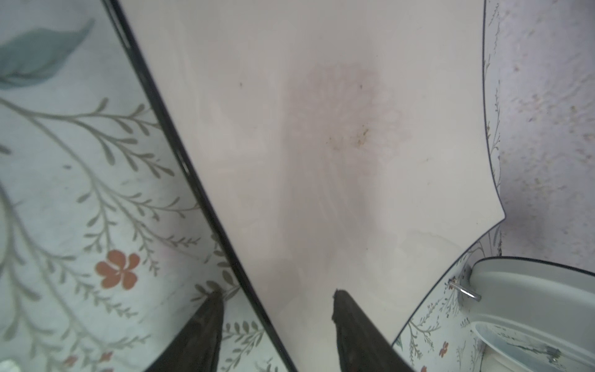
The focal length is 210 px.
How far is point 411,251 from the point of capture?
0.147 m

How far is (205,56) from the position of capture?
7.5 centimetres

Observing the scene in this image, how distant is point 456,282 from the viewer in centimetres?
18.2

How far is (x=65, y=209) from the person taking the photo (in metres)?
0.067

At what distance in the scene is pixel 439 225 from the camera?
15.8 centimetres

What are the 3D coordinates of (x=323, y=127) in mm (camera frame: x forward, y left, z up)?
(106, -21, 27)

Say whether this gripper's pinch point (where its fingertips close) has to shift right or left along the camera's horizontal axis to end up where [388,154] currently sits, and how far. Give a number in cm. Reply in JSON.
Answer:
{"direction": "right", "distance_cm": 6.6}

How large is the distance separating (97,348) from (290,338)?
7.8cm

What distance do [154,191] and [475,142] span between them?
0.228m

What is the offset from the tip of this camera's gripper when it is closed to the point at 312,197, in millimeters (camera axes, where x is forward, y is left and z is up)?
(11, -14, 44)

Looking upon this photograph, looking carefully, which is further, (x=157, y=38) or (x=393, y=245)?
(x=393, y=245)

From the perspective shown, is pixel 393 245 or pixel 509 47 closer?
pixel 393 245

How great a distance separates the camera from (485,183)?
18.6 centimetres

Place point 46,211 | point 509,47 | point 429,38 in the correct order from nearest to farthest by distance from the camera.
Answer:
1. point 46,211
2. point 429,38
3. point 509,47

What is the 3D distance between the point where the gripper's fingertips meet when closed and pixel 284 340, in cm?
2.3

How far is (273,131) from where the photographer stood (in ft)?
0.300

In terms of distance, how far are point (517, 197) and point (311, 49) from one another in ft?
1.109

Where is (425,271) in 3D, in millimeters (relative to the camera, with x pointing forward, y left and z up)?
(157, -107, -62)

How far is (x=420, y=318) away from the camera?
0.536 ft

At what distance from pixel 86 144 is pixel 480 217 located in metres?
0.275

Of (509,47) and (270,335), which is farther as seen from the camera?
(509,47)

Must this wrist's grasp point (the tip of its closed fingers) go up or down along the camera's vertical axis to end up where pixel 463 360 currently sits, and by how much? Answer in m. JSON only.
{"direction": "down", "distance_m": 0.117}

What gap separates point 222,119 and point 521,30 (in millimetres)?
298

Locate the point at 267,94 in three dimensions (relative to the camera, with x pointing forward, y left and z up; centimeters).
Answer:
(8.8, 0.7, 3.6)

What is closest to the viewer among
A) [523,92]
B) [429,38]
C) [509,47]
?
[429,38]

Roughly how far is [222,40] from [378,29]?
0.088m

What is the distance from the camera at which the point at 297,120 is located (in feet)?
0.321
